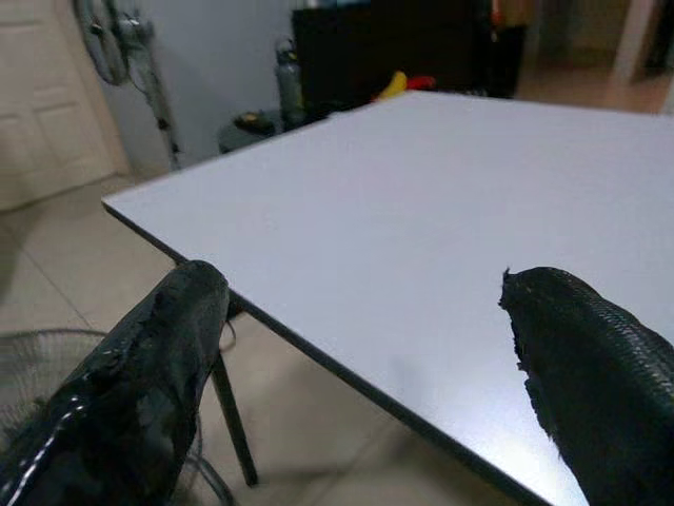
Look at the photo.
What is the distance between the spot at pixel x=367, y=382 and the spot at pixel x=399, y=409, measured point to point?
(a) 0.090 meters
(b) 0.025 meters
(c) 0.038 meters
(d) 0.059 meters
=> b
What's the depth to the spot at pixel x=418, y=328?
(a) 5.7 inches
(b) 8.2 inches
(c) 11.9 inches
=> c
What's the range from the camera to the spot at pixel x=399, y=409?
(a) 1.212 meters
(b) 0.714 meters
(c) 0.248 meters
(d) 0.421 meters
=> c
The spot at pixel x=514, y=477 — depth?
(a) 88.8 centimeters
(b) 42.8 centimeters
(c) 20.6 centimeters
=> c
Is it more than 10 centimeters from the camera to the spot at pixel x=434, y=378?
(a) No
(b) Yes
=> b
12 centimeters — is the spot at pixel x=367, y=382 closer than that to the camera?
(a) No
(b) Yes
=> a
